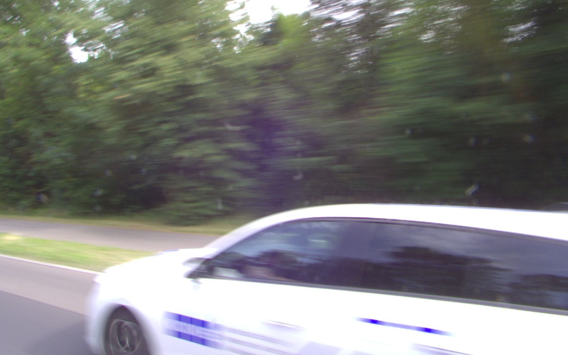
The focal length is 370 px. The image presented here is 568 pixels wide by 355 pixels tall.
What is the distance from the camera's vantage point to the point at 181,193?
1422 centimetres

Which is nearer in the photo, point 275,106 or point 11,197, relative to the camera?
point 275,106

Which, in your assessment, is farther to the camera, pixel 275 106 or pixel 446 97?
pixel 275 106

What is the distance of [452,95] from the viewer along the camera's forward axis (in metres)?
9.61

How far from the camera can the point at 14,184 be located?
24.2 metres

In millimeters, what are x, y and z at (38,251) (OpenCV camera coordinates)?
(-6267, 1821, 9203)

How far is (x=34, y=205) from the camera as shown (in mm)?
25099

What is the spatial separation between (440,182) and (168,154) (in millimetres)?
10827

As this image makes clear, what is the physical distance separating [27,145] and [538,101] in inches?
1211

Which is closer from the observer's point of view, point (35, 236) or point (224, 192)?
point (35, 236)

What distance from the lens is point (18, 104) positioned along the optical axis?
82.7ft

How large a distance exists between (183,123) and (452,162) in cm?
878

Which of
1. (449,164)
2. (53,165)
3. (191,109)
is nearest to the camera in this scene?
(449,164)

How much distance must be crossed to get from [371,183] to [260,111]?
1069 cm

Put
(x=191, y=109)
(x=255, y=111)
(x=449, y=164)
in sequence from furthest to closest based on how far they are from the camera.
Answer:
(x=255, y=111) > (x=191, y=109) > (x=449, y=164)

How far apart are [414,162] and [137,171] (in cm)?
1435

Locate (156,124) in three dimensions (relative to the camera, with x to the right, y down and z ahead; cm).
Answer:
(-476, -191, 1379)

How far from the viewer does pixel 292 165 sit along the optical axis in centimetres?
1226

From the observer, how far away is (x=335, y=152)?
1429 centimetres

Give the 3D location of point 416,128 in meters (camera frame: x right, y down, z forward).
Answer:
(3.65, -1.29, 10.51)

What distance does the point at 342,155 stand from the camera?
1408 centimetres

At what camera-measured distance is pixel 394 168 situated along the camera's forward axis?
45.0 feet

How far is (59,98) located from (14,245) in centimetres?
1463
